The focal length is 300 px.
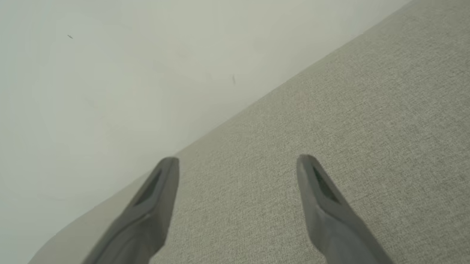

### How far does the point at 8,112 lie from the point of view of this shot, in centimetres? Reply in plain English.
Looks like 66.3 centimetres.

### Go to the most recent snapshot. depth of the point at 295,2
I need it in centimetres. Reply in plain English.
It's 52.1 centimetres away.

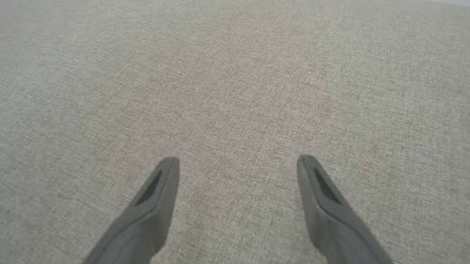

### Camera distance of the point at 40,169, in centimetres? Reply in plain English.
Roughly 16.5 centimetres from the viewpoint.

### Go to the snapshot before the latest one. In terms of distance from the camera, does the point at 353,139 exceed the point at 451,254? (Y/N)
Y

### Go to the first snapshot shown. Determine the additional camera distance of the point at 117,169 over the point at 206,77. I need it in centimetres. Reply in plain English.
12.9 centimetres behind.

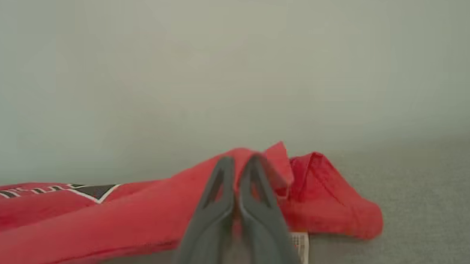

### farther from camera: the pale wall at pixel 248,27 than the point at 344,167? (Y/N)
Y

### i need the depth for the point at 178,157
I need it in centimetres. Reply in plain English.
Somewhere near 49.5 centimetres.

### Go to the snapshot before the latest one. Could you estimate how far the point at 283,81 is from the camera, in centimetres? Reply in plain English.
I'd estimate 19.1 centimetres.

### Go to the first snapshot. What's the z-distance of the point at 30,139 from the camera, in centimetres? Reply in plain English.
I'd estimate 69.4 centimetres.

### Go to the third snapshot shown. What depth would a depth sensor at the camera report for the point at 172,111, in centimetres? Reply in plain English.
Roughly 45.0 centimetres.

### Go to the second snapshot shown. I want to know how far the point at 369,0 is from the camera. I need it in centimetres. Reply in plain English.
It's roughly 27.6 centimetres from the lens.

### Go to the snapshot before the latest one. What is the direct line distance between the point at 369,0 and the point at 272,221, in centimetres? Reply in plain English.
The distance is about 24.6 centimetres.

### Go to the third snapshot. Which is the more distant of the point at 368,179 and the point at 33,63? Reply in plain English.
Farther: the point at 33,63

